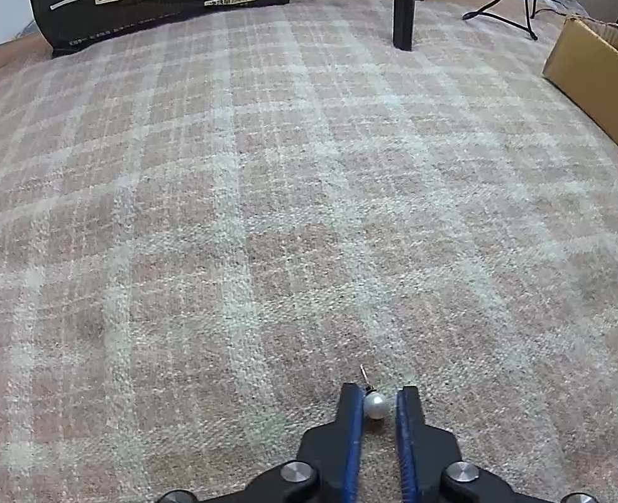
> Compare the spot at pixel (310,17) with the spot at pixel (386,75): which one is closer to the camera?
the spot at pixel (386,75)
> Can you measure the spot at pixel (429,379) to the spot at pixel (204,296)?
85 mm
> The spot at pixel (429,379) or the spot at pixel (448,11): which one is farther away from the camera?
the spot at pixel (448,11)
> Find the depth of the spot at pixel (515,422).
112 mm
